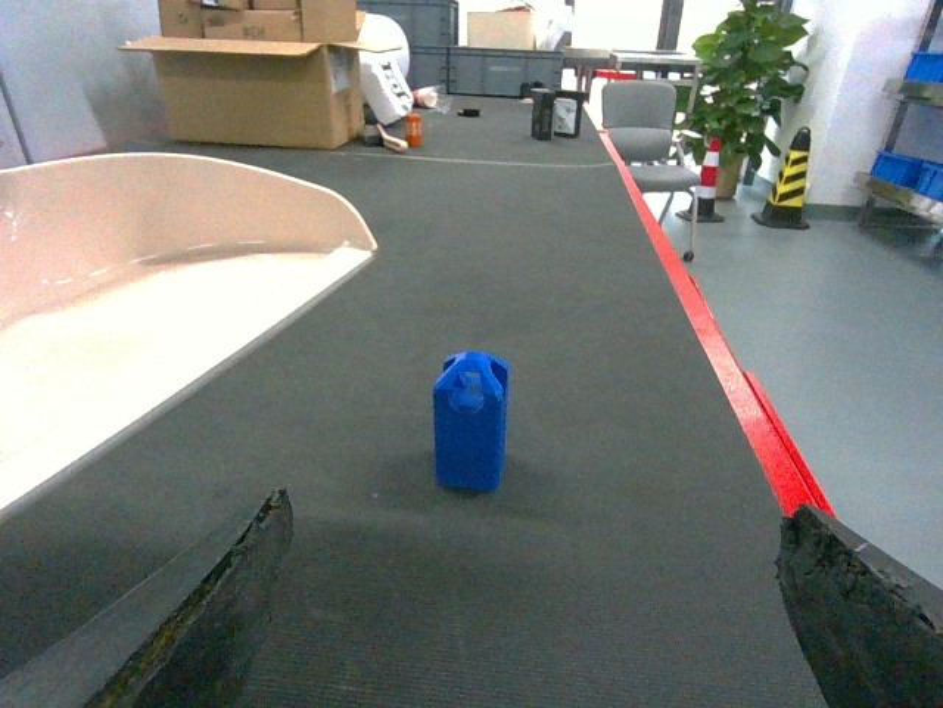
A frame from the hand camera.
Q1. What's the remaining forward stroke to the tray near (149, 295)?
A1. approximately 9.2 inches

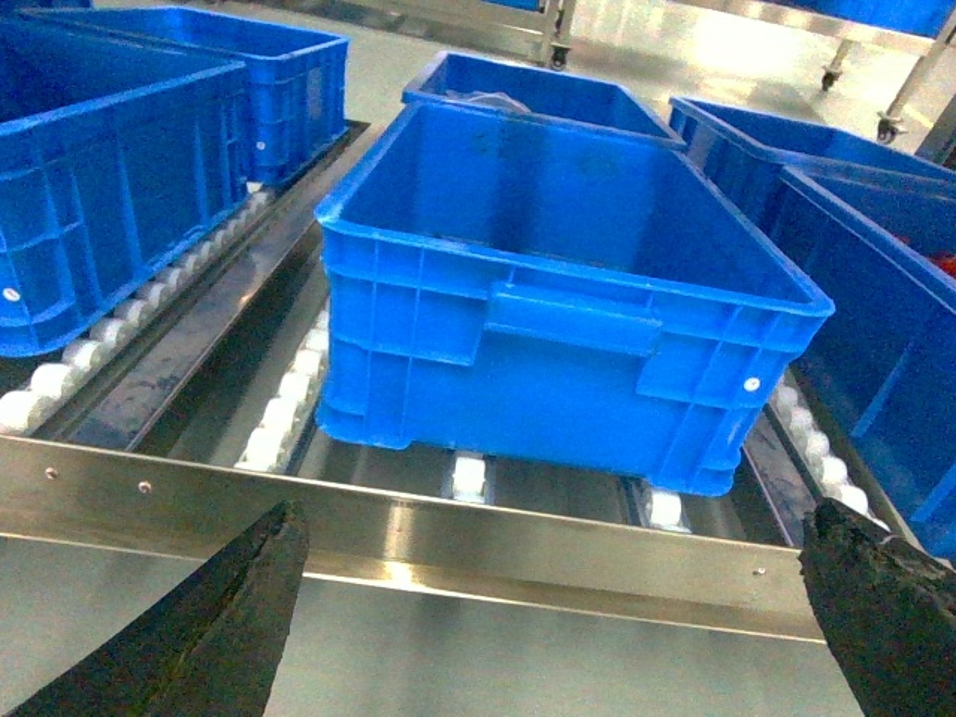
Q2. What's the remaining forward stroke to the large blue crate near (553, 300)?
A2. approximately 9.7 inches

